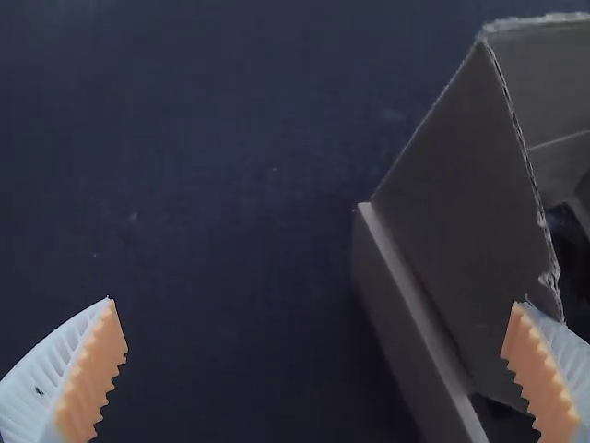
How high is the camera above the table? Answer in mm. 265mm
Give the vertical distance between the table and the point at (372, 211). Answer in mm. 86mm
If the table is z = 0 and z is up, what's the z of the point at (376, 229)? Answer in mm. 86mm
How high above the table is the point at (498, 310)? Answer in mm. 127mm
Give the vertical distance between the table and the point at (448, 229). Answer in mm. 124mm
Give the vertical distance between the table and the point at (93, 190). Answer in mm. 0mm
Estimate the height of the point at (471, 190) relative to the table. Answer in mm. 146mm
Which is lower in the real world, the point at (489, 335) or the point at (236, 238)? The point at (236, 238)
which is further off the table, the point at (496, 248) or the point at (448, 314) The point at (496, 248)
